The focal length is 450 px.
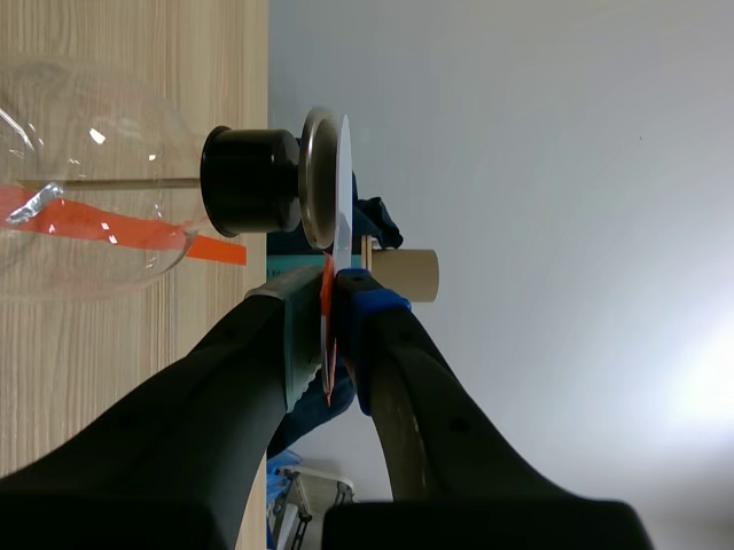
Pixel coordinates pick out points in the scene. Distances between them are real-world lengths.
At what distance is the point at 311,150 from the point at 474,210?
0.997 meters

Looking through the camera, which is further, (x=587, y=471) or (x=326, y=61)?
(x=587, y=471)

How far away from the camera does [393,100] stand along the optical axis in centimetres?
96.0

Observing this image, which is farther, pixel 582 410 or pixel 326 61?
pixel 582 410

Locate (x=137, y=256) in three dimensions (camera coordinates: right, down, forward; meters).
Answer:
(-0.155, -0.011, 0.292)

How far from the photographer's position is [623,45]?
87.2 cm

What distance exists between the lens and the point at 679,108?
3.018 feet

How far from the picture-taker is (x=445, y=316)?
1319 millimetres

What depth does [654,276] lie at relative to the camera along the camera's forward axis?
1155 mm

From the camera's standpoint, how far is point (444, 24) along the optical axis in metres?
0.877

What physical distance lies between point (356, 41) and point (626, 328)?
41.47 inches

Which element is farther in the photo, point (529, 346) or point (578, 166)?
point (529, 346)

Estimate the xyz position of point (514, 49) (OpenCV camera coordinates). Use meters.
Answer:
(0.281, -0.447, 0.892)

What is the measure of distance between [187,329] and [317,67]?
0.750 metres

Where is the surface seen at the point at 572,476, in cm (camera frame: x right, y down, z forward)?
(84.7, 86.9, 189.2)

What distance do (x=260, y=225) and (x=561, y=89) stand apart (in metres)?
0.950

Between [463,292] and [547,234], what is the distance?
0.899ft

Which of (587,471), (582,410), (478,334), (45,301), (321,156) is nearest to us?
(321,156)

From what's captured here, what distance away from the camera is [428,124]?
0.983 meters

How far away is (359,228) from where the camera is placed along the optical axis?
597 mm

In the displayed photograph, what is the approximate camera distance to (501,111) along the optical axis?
3.136 feet

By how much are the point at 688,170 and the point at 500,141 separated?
1.400 ft

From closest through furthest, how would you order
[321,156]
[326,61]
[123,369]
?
[321,156] → [123,369] → [326,61]
